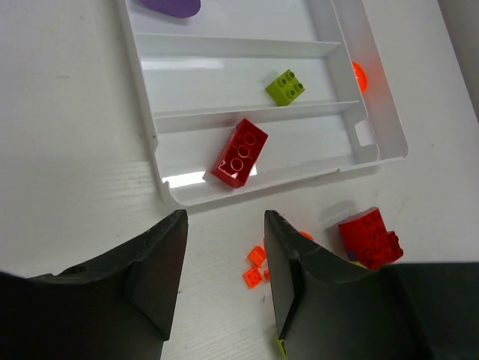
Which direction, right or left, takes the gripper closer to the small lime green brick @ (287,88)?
right
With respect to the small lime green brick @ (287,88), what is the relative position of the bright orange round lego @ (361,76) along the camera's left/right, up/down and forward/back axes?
115 mm right, 39 mm up, 69 mm forward
